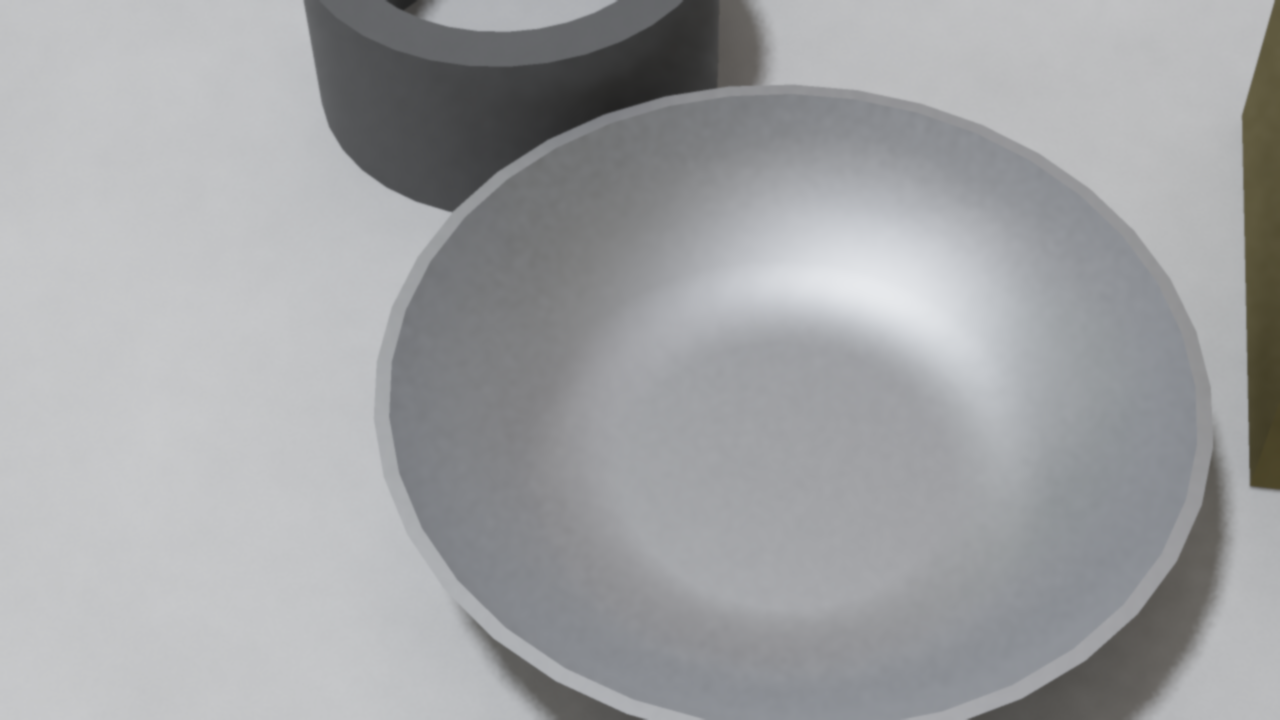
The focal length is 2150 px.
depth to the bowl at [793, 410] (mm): 458
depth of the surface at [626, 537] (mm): 438
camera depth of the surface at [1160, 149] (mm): 511
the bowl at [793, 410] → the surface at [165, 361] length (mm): 139
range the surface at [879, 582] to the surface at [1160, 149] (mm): 146
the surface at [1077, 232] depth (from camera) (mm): 454
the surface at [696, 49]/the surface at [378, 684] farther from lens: surface at [696, 49]
